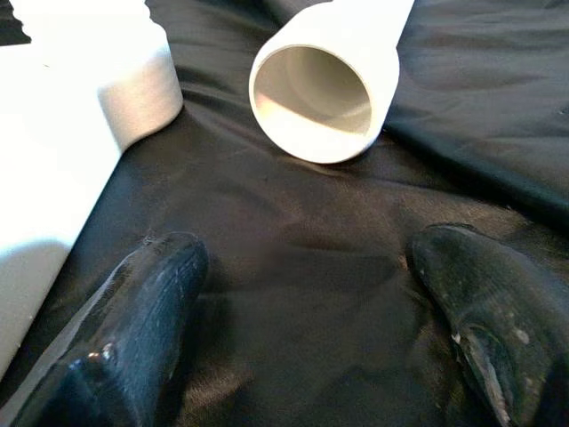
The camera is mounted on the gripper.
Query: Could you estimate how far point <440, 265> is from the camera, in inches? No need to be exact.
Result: around 3 inches
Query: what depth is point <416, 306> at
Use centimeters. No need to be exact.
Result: around 10 centimeters
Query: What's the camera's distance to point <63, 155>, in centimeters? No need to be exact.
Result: around 11 centimeters
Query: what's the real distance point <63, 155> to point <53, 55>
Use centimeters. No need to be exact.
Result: around 4 centimeters
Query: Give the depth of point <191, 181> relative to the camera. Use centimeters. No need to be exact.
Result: around 14 centimeters
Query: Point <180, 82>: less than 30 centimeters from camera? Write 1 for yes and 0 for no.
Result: 1
